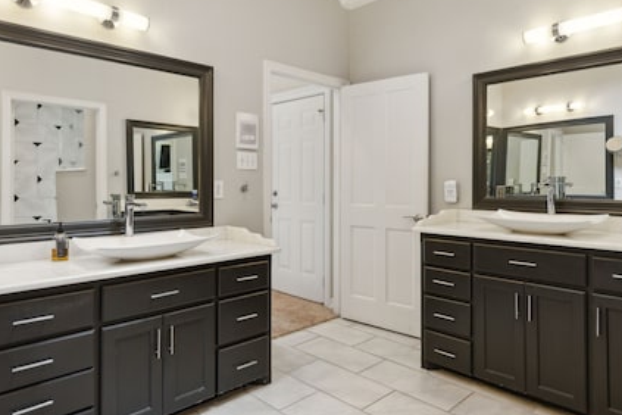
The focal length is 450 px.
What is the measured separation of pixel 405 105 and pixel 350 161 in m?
0.69

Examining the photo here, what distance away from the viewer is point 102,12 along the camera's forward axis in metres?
2.43

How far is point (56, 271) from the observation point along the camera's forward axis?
2.03m

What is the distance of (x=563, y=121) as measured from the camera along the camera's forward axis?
9.25 feet

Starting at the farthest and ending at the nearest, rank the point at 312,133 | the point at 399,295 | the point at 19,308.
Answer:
the point at 312,133, the point at 399,295, the point at 19,308

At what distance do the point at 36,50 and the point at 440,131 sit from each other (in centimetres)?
267

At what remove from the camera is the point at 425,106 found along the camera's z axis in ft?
11.1

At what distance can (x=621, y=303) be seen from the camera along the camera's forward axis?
2.18 m

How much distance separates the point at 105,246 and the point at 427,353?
2.06 metres

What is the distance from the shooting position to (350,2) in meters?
3.89

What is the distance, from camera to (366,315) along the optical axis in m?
3.85

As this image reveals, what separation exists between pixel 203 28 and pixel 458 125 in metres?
1.95

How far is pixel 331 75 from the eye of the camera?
3837mm

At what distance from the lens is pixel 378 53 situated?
12.4ft

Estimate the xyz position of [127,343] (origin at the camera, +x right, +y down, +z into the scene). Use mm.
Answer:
(-857, 628, 2150)

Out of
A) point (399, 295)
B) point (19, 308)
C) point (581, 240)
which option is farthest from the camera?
point (399, 295)

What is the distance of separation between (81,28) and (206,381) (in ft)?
6.70

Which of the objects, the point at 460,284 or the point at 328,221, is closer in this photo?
the point at 460,284

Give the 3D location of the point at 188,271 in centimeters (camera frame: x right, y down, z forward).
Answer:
(-63, 32, 235)

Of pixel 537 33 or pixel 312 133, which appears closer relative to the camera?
pixel 537 33

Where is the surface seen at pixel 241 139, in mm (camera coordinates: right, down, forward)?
(-494, -497, 3181)

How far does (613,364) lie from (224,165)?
8.16 ft
